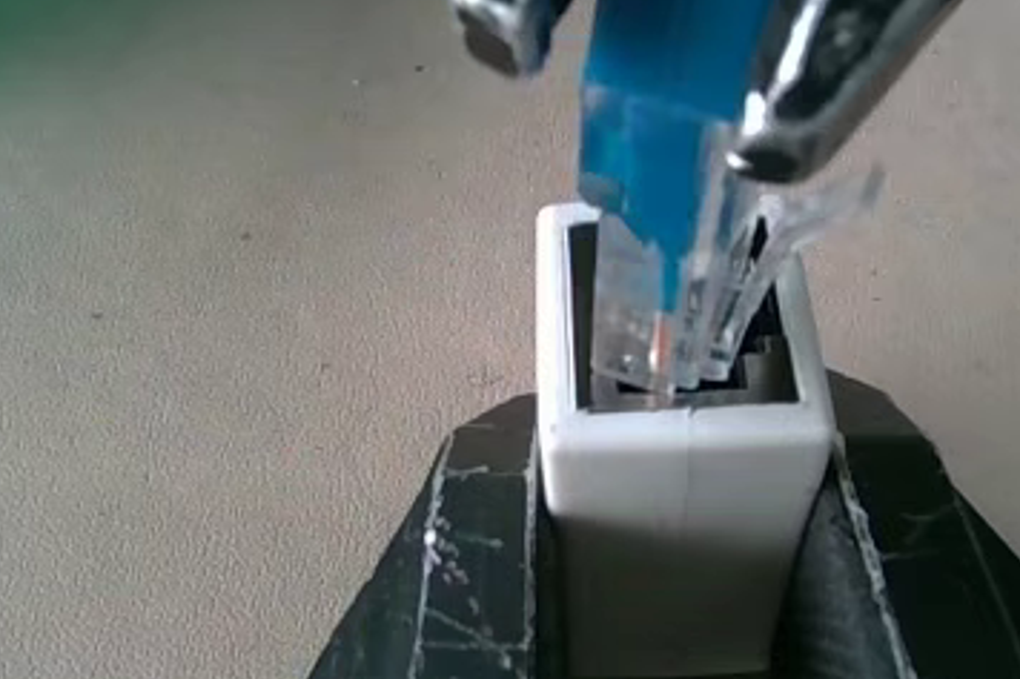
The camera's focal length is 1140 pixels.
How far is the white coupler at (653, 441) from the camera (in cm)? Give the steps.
Real span ≈ 1.8 cm
Endpoints: (540, 441), (838, 441)
Span in the image = 838 - 540 = 298 px
Distance from the camera = focal length · real span / span in the image = 1140 · 1.8 / 298 = 6.9 cm
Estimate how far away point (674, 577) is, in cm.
7.8
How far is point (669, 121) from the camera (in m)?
0.058
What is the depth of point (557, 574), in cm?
7.6
